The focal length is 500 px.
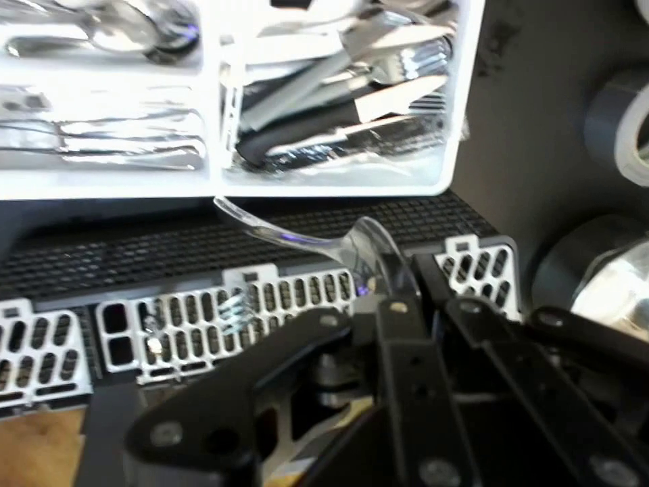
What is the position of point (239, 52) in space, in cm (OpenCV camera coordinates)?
(-7.2, -16.2, 42.1)

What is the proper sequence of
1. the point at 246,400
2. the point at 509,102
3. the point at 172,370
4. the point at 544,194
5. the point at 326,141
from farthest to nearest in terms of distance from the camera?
1. the point at 544,194
2. the point at 509,102
3. the point at 326,141
4. the point at 172,370
5. the point at 246,400

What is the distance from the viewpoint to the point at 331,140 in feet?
1.482

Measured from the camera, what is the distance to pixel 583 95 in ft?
1.686

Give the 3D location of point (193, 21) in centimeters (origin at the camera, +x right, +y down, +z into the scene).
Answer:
(-10.6, -18.0, 40.1)

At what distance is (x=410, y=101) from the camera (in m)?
0.448

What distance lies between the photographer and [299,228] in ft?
1.534

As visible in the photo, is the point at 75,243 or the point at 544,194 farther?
the point at 544,194

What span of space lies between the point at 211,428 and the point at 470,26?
1.426ft

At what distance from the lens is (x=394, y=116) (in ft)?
1.482

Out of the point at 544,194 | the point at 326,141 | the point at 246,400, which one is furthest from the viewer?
the point at 544,194

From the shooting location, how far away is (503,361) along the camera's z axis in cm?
9.8

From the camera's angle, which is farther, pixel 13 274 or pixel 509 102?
pixel 509 102

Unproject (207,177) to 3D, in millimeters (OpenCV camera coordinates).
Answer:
(-105, -59, 446)

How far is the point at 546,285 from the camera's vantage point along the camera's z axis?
579 millimetres

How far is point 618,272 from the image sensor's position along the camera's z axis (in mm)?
560

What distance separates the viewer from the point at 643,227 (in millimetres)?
569

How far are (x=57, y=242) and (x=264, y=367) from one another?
435mm

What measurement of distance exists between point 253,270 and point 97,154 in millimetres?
183

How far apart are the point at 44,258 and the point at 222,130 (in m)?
0.195

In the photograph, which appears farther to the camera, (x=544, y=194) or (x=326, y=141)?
(x=544, y=194)

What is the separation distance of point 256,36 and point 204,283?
21.3 centimetres

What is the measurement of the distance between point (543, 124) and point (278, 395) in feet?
1.652
